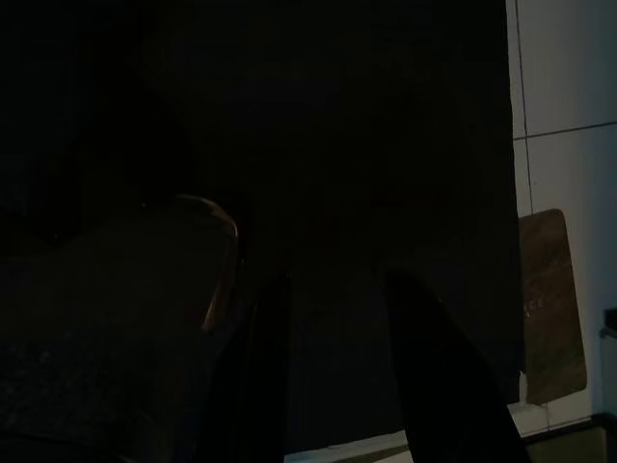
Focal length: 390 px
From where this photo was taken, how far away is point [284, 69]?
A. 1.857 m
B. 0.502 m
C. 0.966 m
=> B. 0.502 m
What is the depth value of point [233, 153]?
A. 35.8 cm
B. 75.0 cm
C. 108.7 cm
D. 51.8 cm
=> D. 51.8 cm
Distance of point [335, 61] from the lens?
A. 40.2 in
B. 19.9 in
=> B. 19.9 in
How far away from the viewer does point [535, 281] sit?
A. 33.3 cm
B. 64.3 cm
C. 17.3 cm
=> B. 64.3 cm
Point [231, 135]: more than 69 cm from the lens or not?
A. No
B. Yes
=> A. No
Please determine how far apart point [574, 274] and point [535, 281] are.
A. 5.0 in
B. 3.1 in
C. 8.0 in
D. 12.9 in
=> B. 3.1 in
